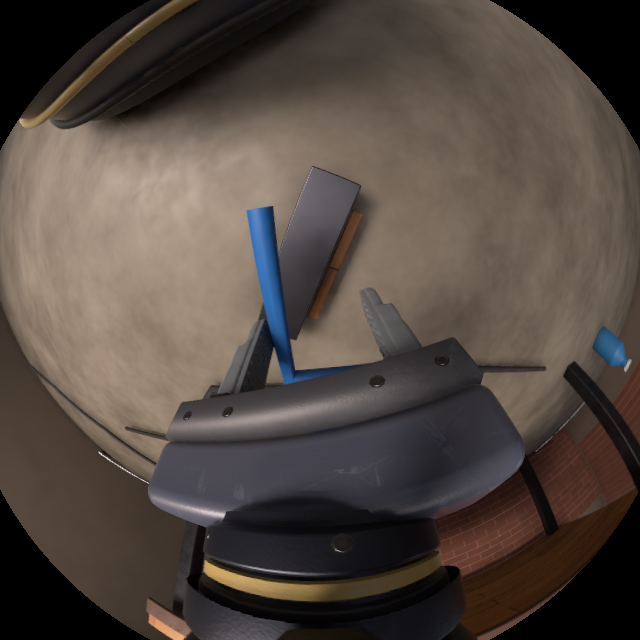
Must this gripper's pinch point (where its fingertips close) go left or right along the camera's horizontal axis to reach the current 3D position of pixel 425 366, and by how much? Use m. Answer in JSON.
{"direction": "right", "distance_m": 0.034}

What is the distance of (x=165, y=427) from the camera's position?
0.521m

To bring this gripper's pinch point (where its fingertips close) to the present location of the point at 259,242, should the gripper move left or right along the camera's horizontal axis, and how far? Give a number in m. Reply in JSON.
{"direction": "left", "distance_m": 0.030}

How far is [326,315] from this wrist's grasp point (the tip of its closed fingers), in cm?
18.3

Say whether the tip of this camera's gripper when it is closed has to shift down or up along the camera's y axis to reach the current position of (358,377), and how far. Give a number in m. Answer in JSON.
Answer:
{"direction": "down", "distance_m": 0.020}

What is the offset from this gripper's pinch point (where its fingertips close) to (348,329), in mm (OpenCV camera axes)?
(50, 18, 196)

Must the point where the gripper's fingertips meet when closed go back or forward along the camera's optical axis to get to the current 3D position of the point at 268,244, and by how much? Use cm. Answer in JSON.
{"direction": "back", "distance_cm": 4.0}

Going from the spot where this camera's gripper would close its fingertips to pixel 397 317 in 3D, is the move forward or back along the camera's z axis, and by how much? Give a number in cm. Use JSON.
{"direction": "back", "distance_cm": 5.1}

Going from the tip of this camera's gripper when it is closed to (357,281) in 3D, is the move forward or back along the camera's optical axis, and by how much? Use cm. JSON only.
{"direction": "forward", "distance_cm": 15.6}

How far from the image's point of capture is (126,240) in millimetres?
255

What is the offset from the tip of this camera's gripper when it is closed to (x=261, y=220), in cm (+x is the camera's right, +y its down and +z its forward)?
(-2.8, -5.2, -4.8)

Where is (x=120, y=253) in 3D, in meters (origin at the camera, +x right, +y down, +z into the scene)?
(-0.360, -0.120, 0.264)

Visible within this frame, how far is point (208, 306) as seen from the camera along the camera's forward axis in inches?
12.75

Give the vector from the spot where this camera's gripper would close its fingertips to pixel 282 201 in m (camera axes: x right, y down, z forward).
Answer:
(-0.045, -0.152, 0.098)

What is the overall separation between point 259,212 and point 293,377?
0.121m

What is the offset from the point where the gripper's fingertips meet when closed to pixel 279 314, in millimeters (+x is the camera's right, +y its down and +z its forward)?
(-22, -1, -18)

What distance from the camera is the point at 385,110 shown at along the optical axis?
0.187 m

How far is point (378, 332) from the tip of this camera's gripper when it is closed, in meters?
0.063
